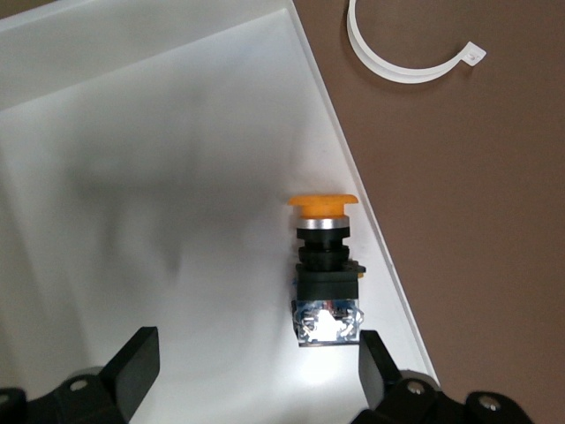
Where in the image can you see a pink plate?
I can't spot any pink plate.
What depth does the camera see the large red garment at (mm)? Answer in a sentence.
I'd need a view that shows the large red garment, and this one doesn't.
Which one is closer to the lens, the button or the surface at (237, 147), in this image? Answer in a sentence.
The button is in front.
